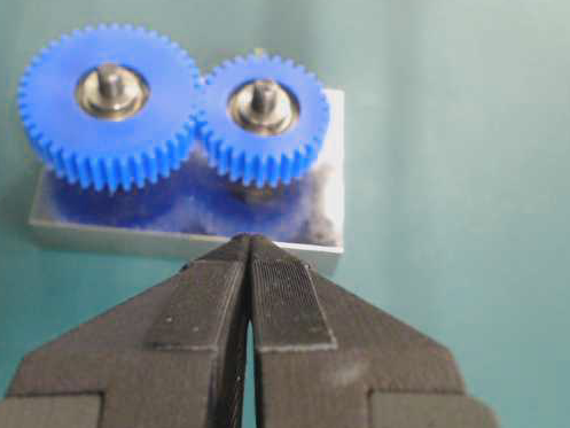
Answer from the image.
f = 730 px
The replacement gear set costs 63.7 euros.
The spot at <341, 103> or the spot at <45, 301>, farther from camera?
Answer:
Between the spot at <45, 301> and the spot at <341, 103>, the one that lies farther from the camera is the spot at <341, 103>.
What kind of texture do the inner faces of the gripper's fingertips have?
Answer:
They have fine ridges running across them.
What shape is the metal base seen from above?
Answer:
Rectangular
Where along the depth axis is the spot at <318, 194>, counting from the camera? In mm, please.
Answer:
The spot at <318, 194> lies at roughly 360 millimetres from the camera.
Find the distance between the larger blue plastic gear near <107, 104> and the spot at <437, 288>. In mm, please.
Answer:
The distance separating the larger blue plastic gear near <107, 104> and the spot at <437, 288> is roughly 180 millimetres.
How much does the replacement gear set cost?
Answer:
63.7 euros
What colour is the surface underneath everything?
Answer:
Teal green
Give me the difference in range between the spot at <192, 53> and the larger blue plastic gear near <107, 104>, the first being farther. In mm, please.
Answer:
The front-to-back separation from the larger blue plastic gear near <107, 104> back to the spot at <192, 53> is 110 millimetres.
